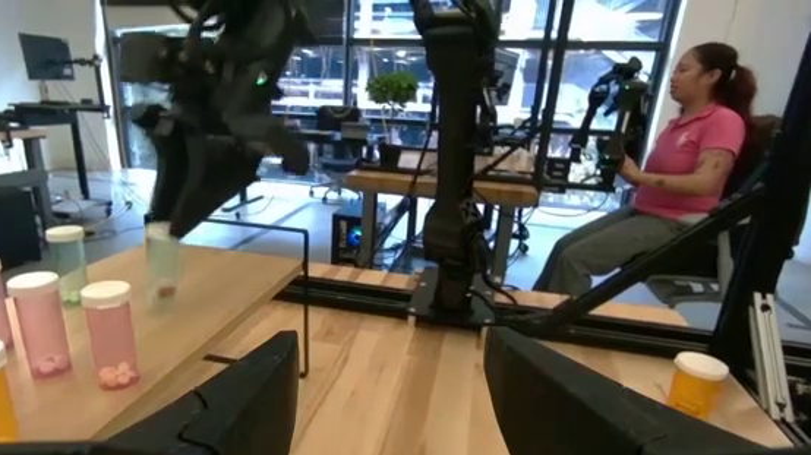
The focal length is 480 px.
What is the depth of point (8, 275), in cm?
295.6
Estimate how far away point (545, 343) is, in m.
0.67
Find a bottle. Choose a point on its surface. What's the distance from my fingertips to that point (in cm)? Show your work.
Where the fingertips would meet: at (391, 350), depth ≈ 11.0 cm
Bottle: at (31, 286), depth ≈ 27.9 cm
Forward = object depth - fingertip depth = 27.9 - 11.0 = 16.9 cm
Right of the fingertips ≈ -19.7 cm
Down from the fingertips ≈ -0.8 cm
Straight-line distance = √(forward² + right² + down²) = √(16.9² + (-19.7)² + (-0.8)²) = 26.0 cm
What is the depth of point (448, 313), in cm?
70.2
